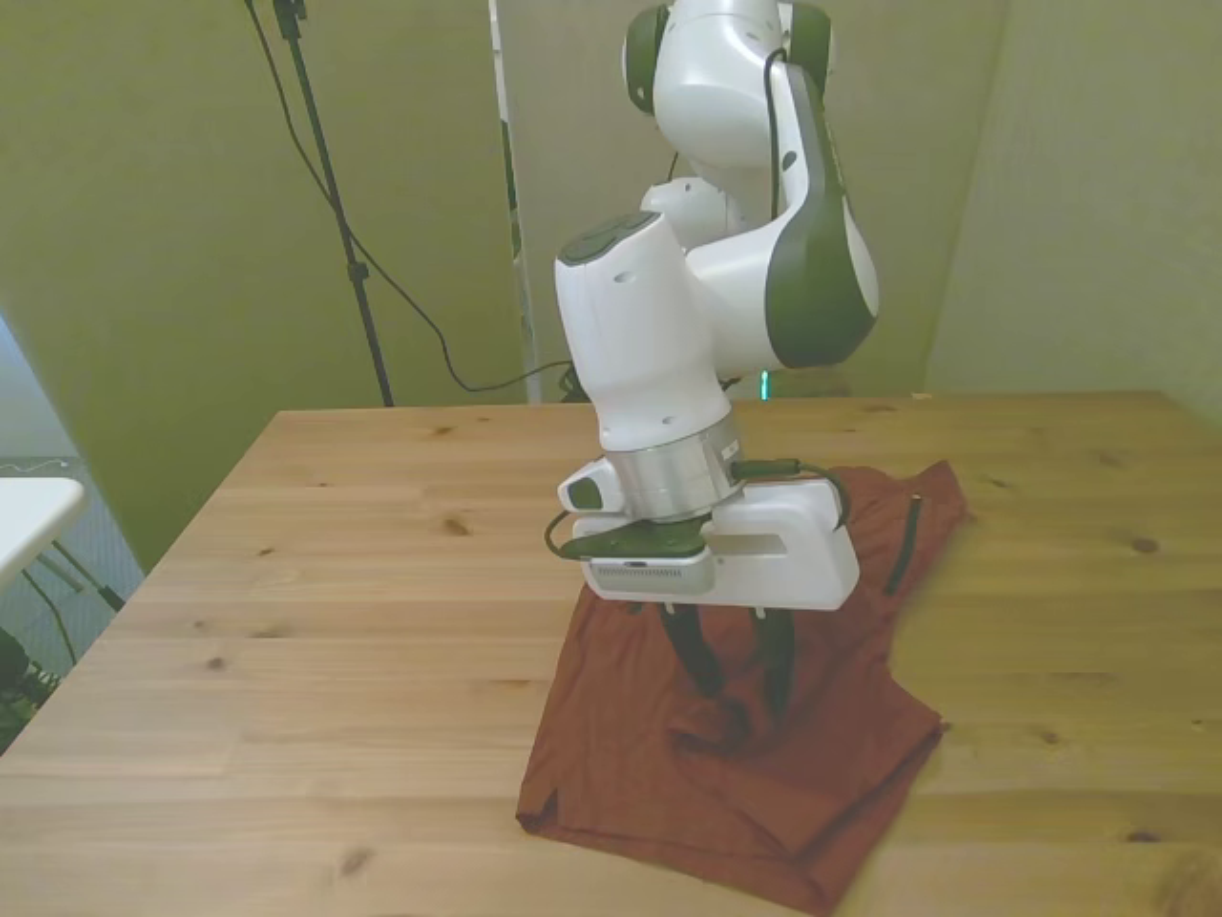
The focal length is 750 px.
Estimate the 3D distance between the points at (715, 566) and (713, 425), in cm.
9.5
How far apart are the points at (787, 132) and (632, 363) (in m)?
0.224
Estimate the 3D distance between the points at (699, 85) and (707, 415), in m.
0.288
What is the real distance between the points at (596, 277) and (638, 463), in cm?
11.3
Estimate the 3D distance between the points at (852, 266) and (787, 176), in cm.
9.9
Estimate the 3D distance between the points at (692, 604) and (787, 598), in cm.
10.0
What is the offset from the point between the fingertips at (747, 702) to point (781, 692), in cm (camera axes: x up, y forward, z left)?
1.9, -3.9, -1.6
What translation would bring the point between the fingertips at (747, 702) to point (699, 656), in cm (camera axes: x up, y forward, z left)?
3.3, 0.4, 3.5
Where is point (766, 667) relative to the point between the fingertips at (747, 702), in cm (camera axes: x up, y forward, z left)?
3.6, -4.0, -0.6
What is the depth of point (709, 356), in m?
0.458
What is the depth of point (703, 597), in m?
0.511
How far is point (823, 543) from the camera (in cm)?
44.2
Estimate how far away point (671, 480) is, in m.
0.457
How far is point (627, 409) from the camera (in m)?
0.452
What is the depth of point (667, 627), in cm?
55.4
